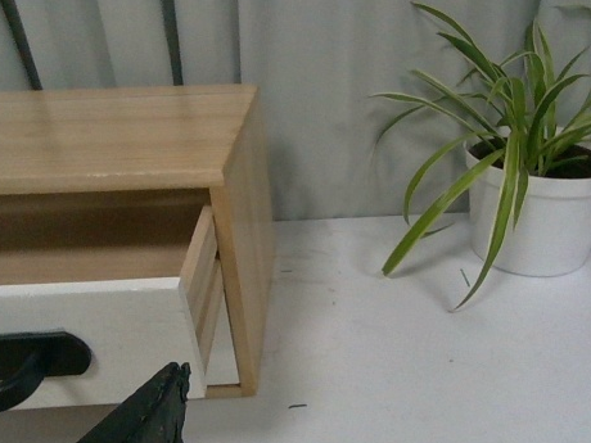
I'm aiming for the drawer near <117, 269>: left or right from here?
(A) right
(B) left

B

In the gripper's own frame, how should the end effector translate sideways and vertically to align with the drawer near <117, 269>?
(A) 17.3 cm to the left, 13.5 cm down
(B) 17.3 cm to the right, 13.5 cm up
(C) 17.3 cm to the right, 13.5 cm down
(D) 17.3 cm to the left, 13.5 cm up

A

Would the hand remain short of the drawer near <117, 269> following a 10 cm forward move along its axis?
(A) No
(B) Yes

B

